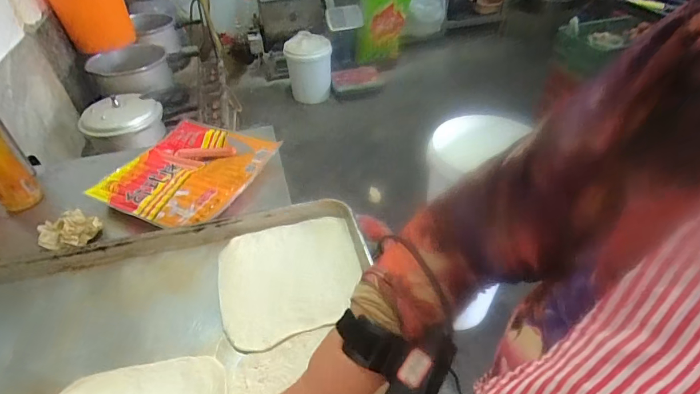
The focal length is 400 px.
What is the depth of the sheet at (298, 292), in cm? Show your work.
Edges: (219, 303), (362, 270)
Actual span ≈ 20.4 cm
Span in the image = √((362 − 219)² + (303 − 270)²) = 147 px
Distance from the camera = focal length × actual span ÷ span in the image = 400 × 20.4 ÷ 147 = 55.5 cm
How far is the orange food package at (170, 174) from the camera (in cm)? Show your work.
Edges: (85, 193), (280, 142)
Actual span ≈ 41.2 cm
Span in the image = √((280 − 85)² + (193 − 142)²) = 202 px
Distance from the camera = focal length × actual span ÷ span in the image = 400 × 41.2 ÷ 202 = 81.6 cm
